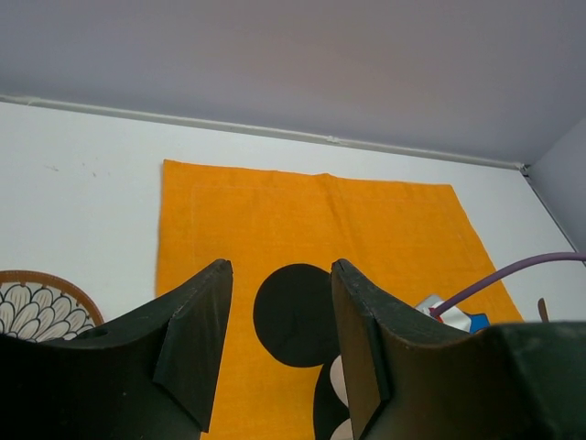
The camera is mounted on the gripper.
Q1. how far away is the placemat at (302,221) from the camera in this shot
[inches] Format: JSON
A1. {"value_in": 22.7}

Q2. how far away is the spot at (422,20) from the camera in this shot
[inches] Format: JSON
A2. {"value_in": 22.6}

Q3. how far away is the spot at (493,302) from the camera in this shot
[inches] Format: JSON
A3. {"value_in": 23.2}

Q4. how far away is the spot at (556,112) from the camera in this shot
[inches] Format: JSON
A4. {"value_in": 30.5}

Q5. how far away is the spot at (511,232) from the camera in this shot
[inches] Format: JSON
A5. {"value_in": 28.3}

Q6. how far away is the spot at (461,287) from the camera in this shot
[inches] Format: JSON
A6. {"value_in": 23.2}

